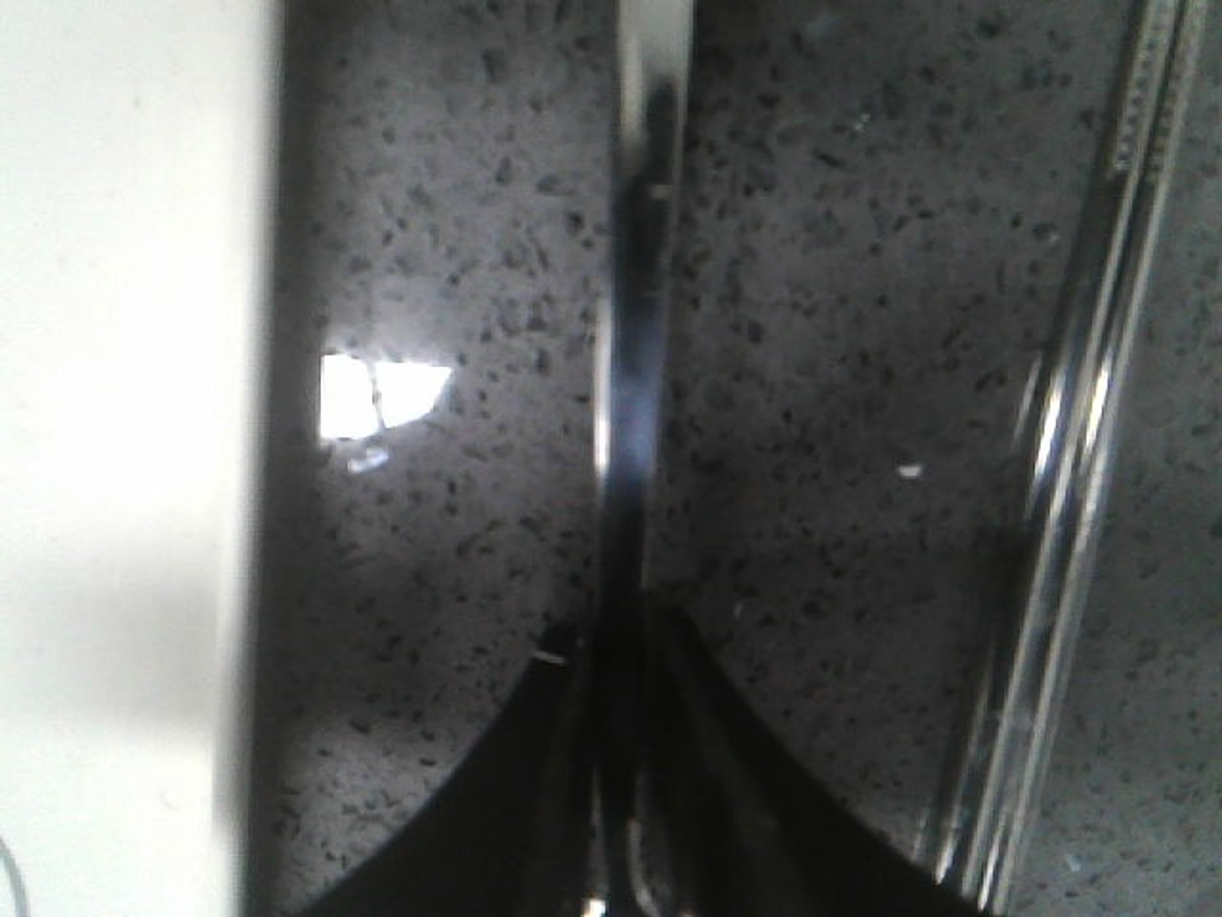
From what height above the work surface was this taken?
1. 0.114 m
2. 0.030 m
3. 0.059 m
1.
